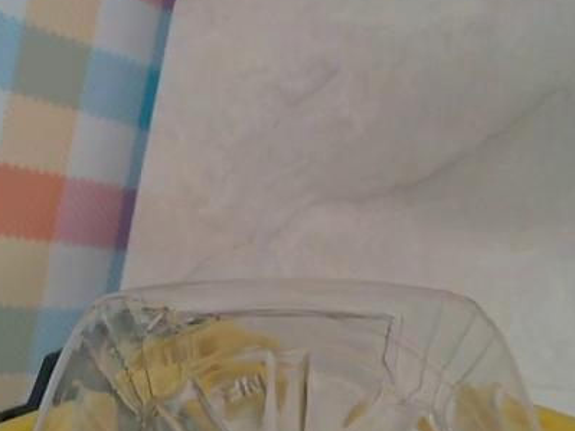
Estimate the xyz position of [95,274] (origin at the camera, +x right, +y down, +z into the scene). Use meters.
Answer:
(-0.263, 0.081, 0.770)

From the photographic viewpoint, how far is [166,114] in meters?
0.71

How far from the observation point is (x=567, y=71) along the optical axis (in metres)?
0.35

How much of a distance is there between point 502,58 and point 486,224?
113 millimetres

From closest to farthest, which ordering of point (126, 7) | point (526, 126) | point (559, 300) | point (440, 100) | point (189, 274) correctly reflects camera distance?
1. point (559, 300)
2. point (526, 126)
3. point (440, 100)
4. point (189, 274)
5. point (126, 7)

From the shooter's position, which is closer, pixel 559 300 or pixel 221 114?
pixel 559 300

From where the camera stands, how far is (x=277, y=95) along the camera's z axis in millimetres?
553

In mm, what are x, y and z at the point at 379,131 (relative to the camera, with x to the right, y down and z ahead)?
(73, -66, 452)

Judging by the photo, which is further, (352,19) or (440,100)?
(352,19)

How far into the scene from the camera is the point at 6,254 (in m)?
0.69

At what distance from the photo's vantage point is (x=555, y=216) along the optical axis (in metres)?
0.34

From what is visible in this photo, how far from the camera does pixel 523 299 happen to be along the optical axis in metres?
0.35

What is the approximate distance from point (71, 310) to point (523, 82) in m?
0.62

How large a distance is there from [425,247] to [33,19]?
0.56m

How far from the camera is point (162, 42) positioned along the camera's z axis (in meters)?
0.80

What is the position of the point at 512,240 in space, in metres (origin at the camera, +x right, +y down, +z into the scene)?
(0.142, 0.015, 0.360)

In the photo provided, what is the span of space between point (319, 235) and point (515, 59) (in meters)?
0.20

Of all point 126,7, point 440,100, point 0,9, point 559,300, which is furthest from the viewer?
point 126,7

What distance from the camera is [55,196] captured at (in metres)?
0.72

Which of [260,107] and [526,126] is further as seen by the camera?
[260,107]

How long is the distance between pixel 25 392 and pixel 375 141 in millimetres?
567

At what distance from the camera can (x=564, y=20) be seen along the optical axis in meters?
0.36
